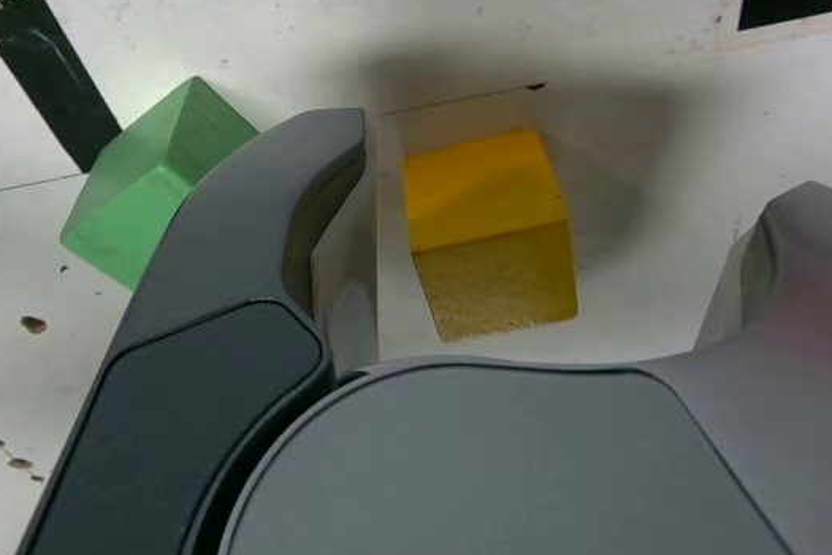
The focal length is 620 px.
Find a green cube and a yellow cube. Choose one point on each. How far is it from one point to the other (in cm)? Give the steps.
Green cube: pixel (145, 186), depth ~ 14.0 cm
Yellow cube: pixel (485, 225), depth ~ 15.1 cm
Gap across the image ~ 8.0 cm
Depth gap = 15.1 - 14.0 = 1.1 cm
Distance = sqrt(gap across the image**2 + depth gap**2) = sqrt(8.0**2 + 1.1**2) = 8.1 cm
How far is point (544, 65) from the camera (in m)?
0.170
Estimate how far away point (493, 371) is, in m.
0.062
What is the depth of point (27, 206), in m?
0.200
